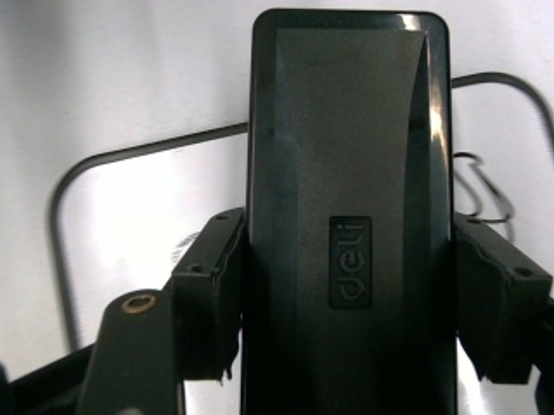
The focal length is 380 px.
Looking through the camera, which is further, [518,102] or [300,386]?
[518,102]

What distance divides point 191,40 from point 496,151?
109mm

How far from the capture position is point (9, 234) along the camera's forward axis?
0.124 meters

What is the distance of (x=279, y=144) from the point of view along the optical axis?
0.080 m

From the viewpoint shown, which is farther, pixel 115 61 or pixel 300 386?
pixel 115 61

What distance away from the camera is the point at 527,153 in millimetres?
119

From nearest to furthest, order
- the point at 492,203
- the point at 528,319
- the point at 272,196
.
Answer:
1. the point at 528,319
2. the point at 272,196
3. the point at 492,203

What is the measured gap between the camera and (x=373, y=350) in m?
0.076

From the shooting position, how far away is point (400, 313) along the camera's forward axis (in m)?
0.076

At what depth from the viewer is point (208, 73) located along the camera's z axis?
128 millimetres

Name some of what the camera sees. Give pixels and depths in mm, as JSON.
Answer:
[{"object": "black rectangular box", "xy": [350, 215], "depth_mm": 78}]

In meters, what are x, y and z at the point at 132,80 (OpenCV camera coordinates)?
(-0.048, -0.042, 0.128)

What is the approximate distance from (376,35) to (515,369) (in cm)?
7.1

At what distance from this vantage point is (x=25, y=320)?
121 millimetres

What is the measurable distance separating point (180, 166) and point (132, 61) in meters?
0.041

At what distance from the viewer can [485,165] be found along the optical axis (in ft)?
0.389

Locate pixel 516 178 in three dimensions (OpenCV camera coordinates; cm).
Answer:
(7.9, -0.9, 11.8)

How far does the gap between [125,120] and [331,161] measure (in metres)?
0.080
